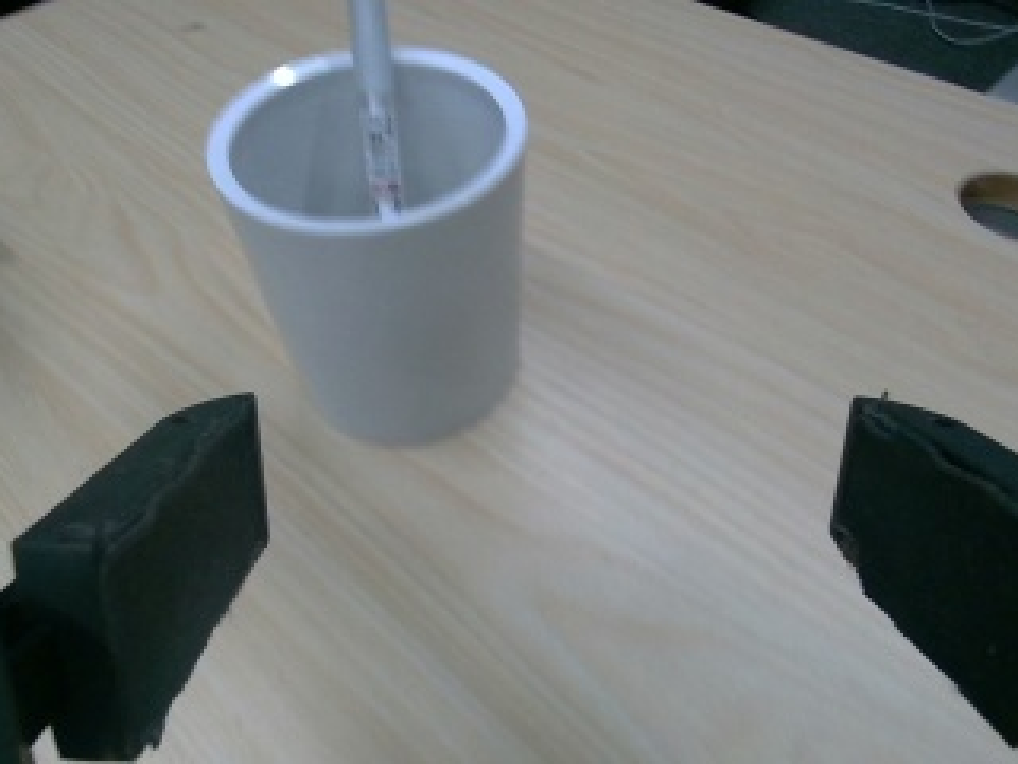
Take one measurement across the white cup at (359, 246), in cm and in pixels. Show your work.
Actual size ≈ 7.3 cm
Opposite edges: (243, 246), (516, 246)
Size in pixels = 516 − 243 = 273 px
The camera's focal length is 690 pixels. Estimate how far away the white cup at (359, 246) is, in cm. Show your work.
Depth = focal length × actual size / size in pixels = 690 × 7.3 / 273 = 18.5 cm
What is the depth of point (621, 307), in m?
0.274
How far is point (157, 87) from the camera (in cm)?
38.8
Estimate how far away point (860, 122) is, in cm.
34.7
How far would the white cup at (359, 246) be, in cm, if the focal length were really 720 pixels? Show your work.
Depth = focal length × actual size / size in pixels = 720 × 7.3 / 273 = 19.3 cm
